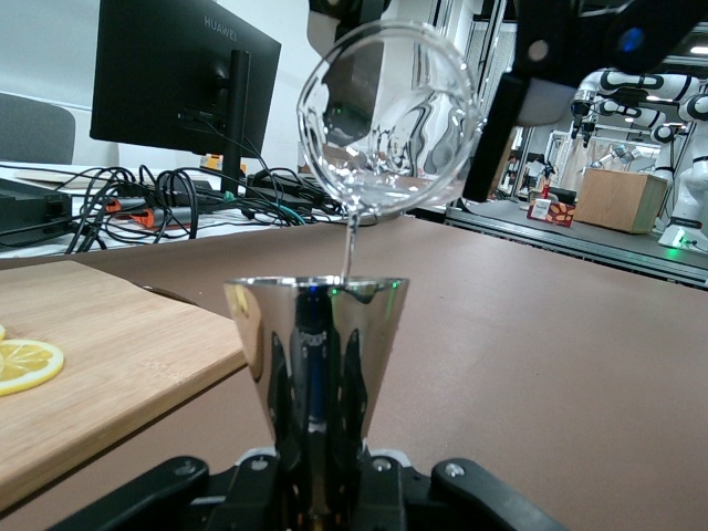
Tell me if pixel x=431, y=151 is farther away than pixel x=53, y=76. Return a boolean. false
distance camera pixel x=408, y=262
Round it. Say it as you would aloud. seventy-six centimetres
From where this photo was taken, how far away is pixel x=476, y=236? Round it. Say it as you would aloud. one hundred twenty-three centimetres
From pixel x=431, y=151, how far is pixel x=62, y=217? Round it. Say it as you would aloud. fifty centimetres
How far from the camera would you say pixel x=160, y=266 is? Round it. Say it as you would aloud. fifty-one centimetres
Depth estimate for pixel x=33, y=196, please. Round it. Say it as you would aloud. fifty-one centimetres
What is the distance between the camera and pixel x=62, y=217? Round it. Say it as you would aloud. fifty-four centimetres
